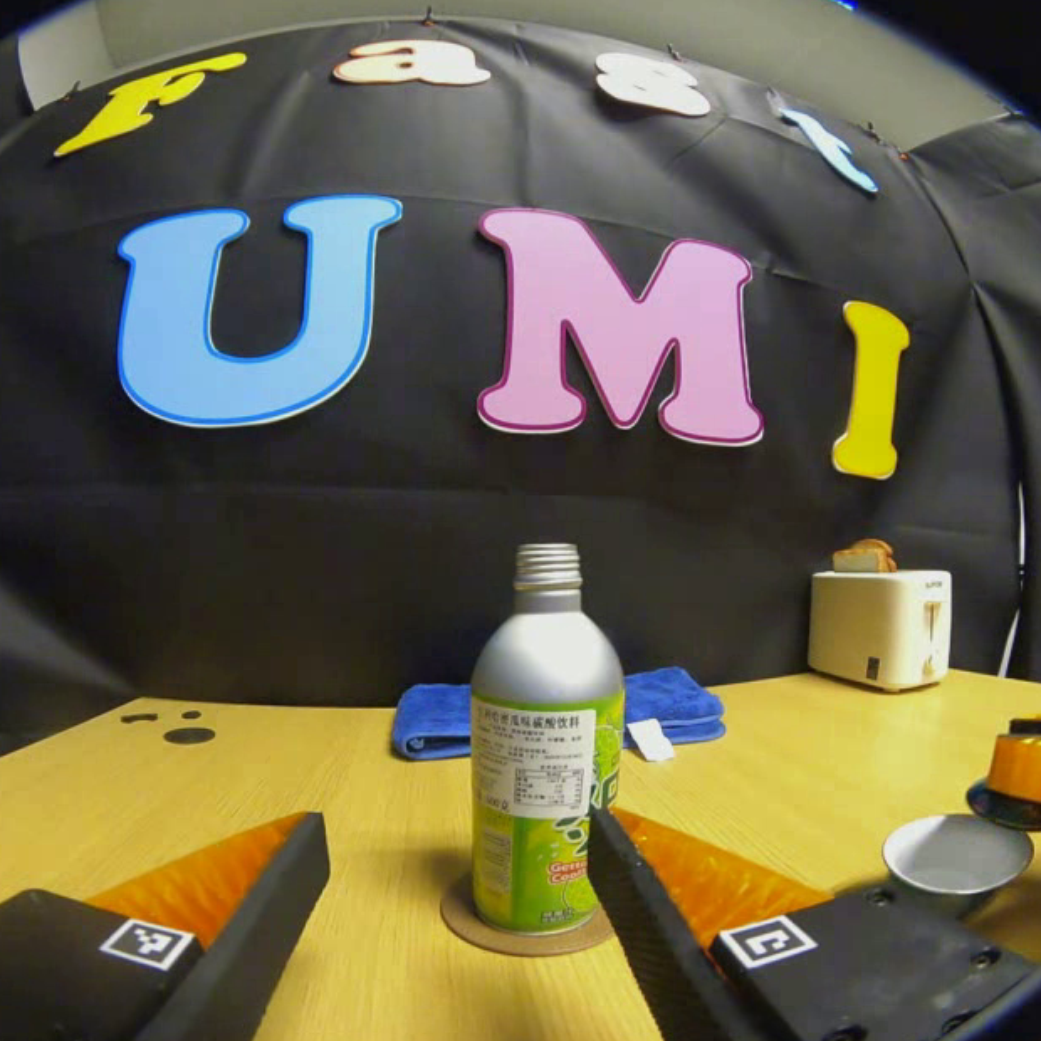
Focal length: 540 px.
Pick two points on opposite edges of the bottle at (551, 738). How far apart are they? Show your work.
Real size ≈ 6.2 cm
Edge pixels: (470, 738), (622, 738)
Apparent size = 622 − 470 = 152 px
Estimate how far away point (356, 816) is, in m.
0.346
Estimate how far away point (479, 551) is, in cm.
56.4
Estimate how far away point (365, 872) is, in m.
0.270
